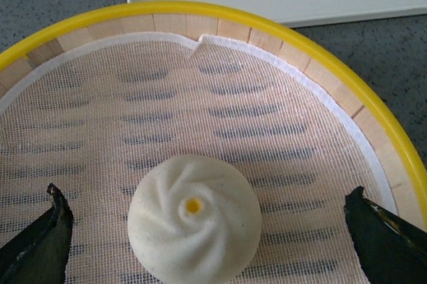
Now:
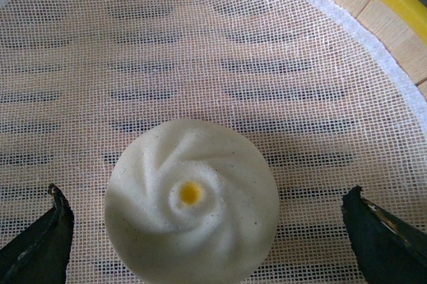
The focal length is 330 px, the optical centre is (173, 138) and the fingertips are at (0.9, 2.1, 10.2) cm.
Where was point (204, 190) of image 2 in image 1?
[203, 203]
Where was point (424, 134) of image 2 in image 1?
[363, 153]
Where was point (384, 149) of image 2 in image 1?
[338, 168]
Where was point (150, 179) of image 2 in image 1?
[164, 198]
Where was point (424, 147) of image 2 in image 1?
[365, 163]
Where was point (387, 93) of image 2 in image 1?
[334, 125]
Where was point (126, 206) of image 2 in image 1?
[146, 221]
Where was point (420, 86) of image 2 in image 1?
[354, 118]
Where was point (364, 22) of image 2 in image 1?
[310, 75]
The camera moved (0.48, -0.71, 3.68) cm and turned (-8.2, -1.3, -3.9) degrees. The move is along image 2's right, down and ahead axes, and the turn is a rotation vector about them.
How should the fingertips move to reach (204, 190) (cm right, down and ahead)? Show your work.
Same point in image 1: (203, 203)
Lens distortion: small
Without the rotation = (203, 203) rotated by (8.2, 1.3, 3.9) degrees = (207, 157)
Shift in y = 157 - 190 = -33 px
Pixels from centre = 157 - 138 = 19 px
Depth = (focal length · move down - pixels from centre · move ahead) / shift = (330 · (-0.71) - 19 · 3.68) / (-33) = (-234.3 - 69.92) / (-33) = -304.22 / (-33) = 9.2 cm
Right of the camera = (x - centre x) · depth / focal length = (204 - 173) · 9.2 / 330 = 0.9 cm
Down from the camera = (y - centre y) · depth / focal length = (190 - 138) · 9.2 / 330 = 1.4 cm
From the fingertips = (right, down, depth) - fingertips = (0.9, 1.4, 9.2) - (0.9, 2.1, 10.2) = (0.0, -0.7, -1.0) cm
Between the fingers? maybe
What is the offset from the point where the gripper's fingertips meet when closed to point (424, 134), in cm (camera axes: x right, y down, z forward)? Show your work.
Same point in image 1: (363, 153)
Lens distortion: small
Without the rotation = (363, 153) rotated by (8.2, 1.3, 3.9) degrees = (373, 119)
Shift in x = 373 - 424 = -51 px
Pixels from centre = 373 - 173 = 200 px
Depth = (focal length · move right - pixels from centre · move ahead) / shift = (330 · 0.48 - 200 · 3.68) / (-51) = (158.4 - 736) / (-51) = -577.6 / (-51) = 11.3 cm
Right of the camera = (x - centre x) · depth / focal length = (424 - 173) · 11.3 / 330 = 8.6 cm
Down from the camera = (y - centre y) · depth / focal length = (134 - 138) · 11.3 / 330 = -0.1 cm
From the fingertips = (right, down, depth) - fingertips = (8.6, -0.1, 11.3) - (0.9, 2.1, 10.2) = (7.7, -2.2, 1.1) cm
Between the fingers? no
